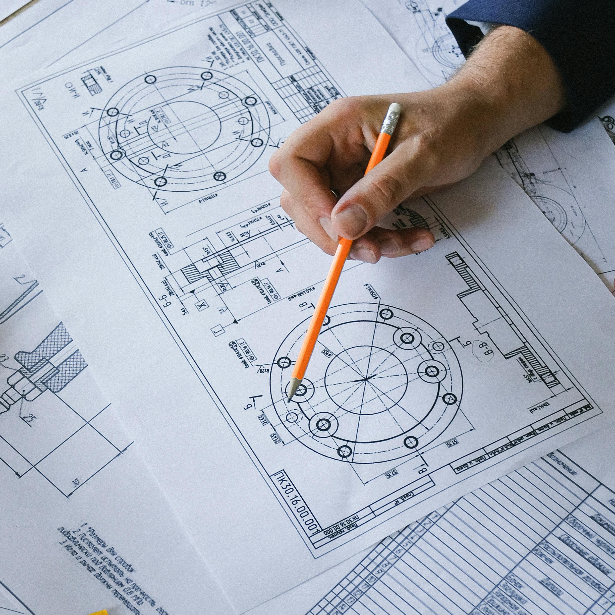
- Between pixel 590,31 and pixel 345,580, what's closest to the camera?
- pixel 345,580
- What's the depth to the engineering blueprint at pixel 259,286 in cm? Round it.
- about 77 cm
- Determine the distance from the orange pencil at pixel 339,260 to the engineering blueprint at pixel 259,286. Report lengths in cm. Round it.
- about 6 cm
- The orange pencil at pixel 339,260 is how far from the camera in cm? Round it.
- about 75 cm
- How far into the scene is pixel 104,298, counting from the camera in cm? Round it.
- about 77 cm
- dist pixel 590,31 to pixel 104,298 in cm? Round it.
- about 37 cm
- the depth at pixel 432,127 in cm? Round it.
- about 78 cm
